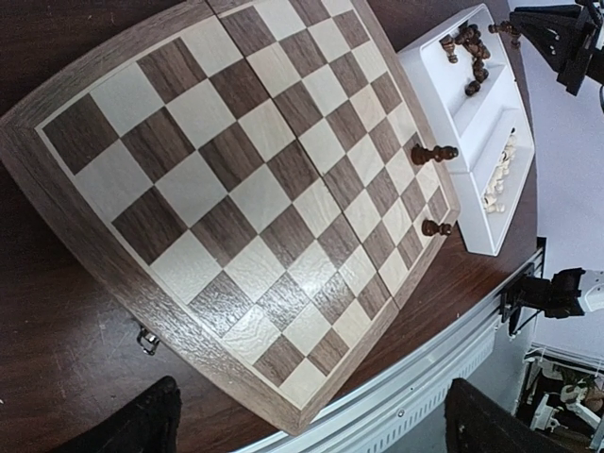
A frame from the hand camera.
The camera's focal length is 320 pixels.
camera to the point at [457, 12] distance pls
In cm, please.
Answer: The camera is 36.1 centimeters from the point at [457, 12].
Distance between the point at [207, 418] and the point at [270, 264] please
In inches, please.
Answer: That's roughly 5.0 inches.
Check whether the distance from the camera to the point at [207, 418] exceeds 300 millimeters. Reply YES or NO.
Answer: NO.
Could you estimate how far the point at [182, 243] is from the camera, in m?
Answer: Somewhere near 0.161 meters.
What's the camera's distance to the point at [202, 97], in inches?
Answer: Roughly 6.2 inches.
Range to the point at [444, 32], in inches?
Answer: 10.6 inches from the camera.
